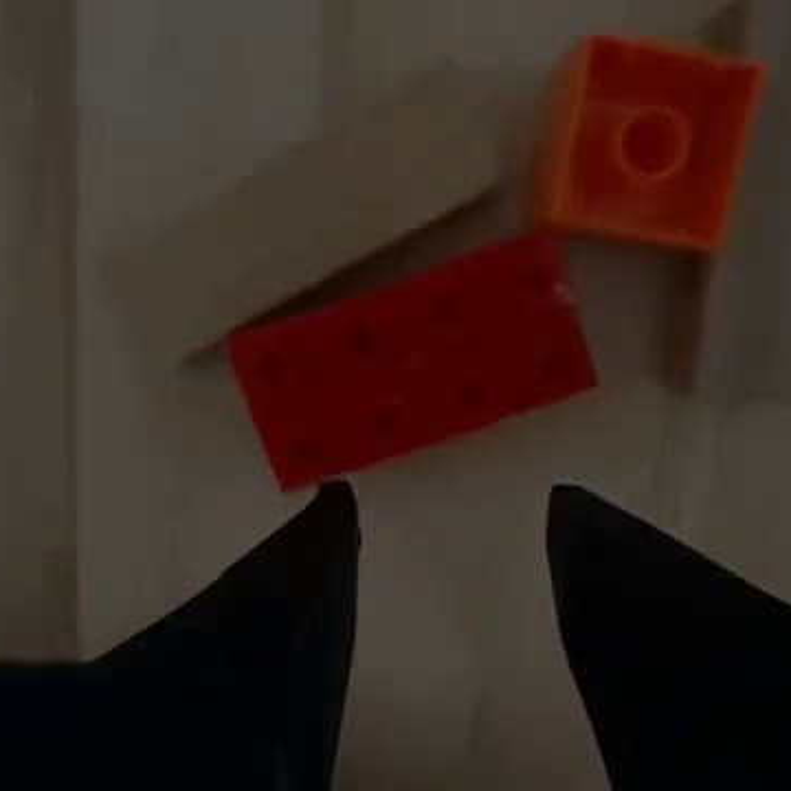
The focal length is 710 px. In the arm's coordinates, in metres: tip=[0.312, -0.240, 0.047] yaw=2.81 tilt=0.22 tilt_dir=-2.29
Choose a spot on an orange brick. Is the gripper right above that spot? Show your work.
Orange brick: at (653, 143)
Spot straight below the gripper: (427, 459)
Error right in the image ≈ 0.036 m
Error up in the image ≈ 0.061 m
Image right, in the arm's axes = (cos(yaw), sin(yaw)) = (cos(2.81), sin(2.81)) = (-0.946, 0.326)
Image up, in the arm's axes = (-sin(yaw), cos(yaw)) = (-0.326, -0.946)
Move = error right * image right + error up * image up = 0.036 * (-0.946, 0.326) + 0.061 * (-0.326, -0.946) = (-0.054, -0.046) m
Target = tip + move = (0.312, -0.240) + (-0.054, -0.046) = (0.258, -0.286) m
Length of the move = sqrt((-0.054)^2 + (-0.046)^2) = 0.071 m
Lined up (within 0.02 m)? 0.071 >= 0.02, so no
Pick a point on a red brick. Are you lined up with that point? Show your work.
Red brick: at (411, 390)
Spot straight below the gripper: (427, 459)
Error right in the image ≈ -0.005 m
Error up in the image ≈ 0.018 m
Image right, in the arm's axes = (cos(yaw), sin(yaw)) = (cos(2.81), sin(2.81)) = (-0.946, 0.326)
Image up, in the arm's axes = (-sin(yaw), cos(yaw)) = (-0.326, -0.946)
Move = error right * image right + error up * image up = -0.005 * (-0.946, 0.326) + 0.018 * (-0.326, -0.946) = (-0.001, -0.019) m
Target = tip + move = (0.312, -0.240) + (-0.001, -0.019) = (0.311, -0.259) m
Length of the move = sqrt((-0.001)^2 + (-0.019)^2) = 0.019 m
Lined up (within 0.02 m)? 0.019 < 0.02, so yes
